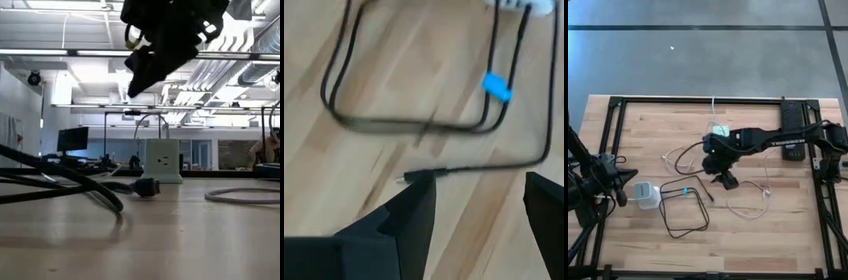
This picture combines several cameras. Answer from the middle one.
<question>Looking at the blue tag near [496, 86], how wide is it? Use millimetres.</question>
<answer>18 millimetres</answer>
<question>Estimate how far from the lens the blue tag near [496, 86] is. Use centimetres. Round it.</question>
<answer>24 centimetres</answer>
